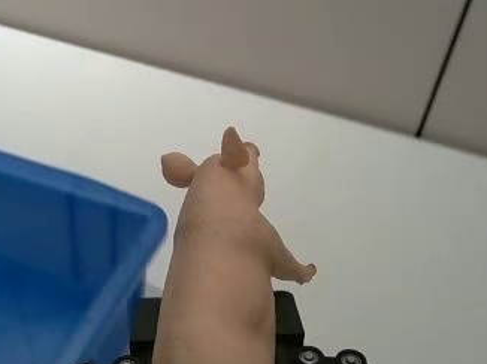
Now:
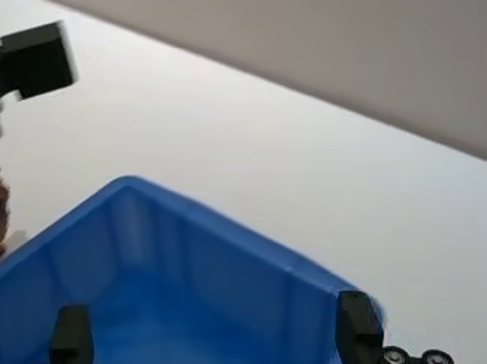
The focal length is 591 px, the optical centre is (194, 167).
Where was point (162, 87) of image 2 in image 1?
out of view
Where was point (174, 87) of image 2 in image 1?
out of view
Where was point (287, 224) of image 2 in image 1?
[67, 167]
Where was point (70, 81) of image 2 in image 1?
out of view
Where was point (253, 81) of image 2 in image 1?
[19, 37]
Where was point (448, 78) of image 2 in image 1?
[206, 18]
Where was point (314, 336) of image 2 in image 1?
[102, 257]
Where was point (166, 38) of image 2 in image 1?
out of view
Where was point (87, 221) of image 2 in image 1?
out of view
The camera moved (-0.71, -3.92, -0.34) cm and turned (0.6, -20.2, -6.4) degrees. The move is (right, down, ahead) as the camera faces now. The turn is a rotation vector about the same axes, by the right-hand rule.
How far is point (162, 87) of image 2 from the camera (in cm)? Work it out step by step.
Same point in image 1: out of view, so can't triangulate
Estimated depth ≈ 59.4 cm
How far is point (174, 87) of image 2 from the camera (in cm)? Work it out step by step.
Same point in image 1: out of view, so can't triangulate
Estimated depth ≈ 59.2 cm
